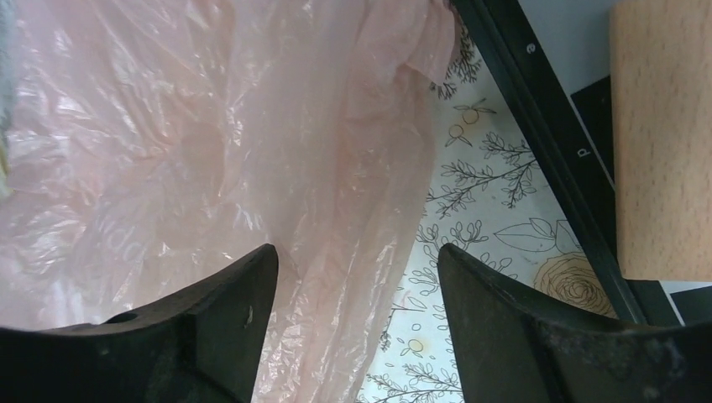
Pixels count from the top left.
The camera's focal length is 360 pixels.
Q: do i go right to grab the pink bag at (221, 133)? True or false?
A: false
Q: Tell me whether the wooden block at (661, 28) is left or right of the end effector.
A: right
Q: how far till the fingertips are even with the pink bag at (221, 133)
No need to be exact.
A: 8 centimetres
